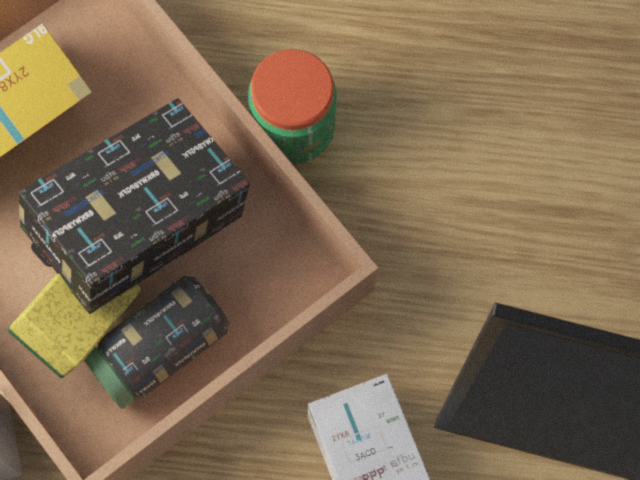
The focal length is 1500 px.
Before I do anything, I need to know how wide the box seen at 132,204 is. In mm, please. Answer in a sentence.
The span of the box seen at 132,204 from edge to edge is 111mm.

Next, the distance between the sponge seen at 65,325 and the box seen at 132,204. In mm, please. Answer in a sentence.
Going straight from the sponge seen at 65,325 to the box seen at 132,204 covers 111mm.

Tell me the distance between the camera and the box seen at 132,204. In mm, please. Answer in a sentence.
The distance from the camera to the box seen at 132,204 is 1191mm.

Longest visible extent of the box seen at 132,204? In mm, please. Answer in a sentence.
The longest measurement of the box seen at 132,204 is around 167mm.

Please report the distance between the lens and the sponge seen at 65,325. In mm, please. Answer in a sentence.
Relative to the camera, the sponge seen at 65,325 sits at a depth of 1199mm.

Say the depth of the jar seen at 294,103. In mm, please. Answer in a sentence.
From where the picture was taken, the jar seen at 294,103 is about 1245mm away.

